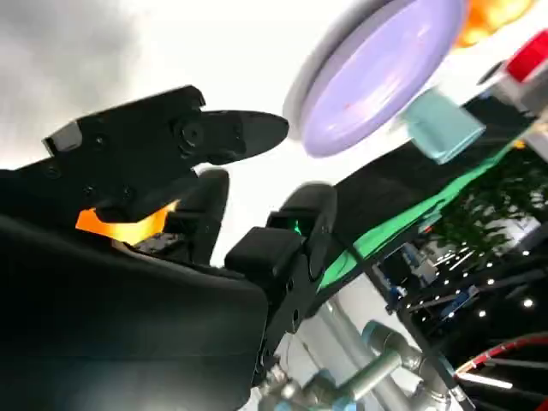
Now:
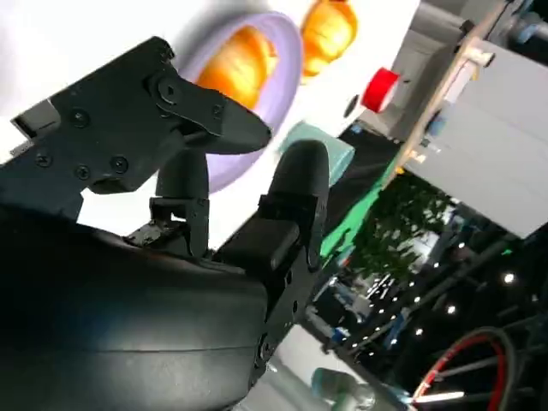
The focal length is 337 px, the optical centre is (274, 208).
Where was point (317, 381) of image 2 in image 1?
[368, 332]
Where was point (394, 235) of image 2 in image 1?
[486, 211]
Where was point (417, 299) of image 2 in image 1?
[491, 281]
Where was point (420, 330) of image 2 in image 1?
[484, 313]
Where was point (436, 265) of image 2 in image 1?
[525, 252]
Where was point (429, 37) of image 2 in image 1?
out of view
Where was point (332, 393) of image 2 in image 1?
[380, 345]
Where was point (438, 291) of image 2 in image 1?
[519, 280]
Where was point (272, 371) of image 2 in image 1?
[328, 309]
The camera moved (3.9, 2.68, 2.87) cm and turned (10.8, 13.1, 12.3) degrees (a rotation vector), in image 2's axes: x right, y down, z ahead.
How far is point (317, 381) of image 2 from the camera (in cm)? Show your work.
Same point in image 1: (368, 332)
Lens distortion: small
Without the rotation = (368, 332) rotated by (-10.8, -13.1, -12.3) degrees = (325, 386)
Disparity in x = 325 − 317 = 8 px, too small to triangulate
Estimated depth ≈ 142.2 cm
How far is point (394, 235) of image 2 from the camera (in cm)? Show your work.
Same point in image 1: (486, 211)
Lens distortion: small
Without the rotation = (486, 211) rotated by (-10.8, -13.1, -12.3) degrees = (395, 238)
Disparity in y = 238 − 235 = 3 px, too small to triangulate
Estimated depth ≈ 433.2 cm
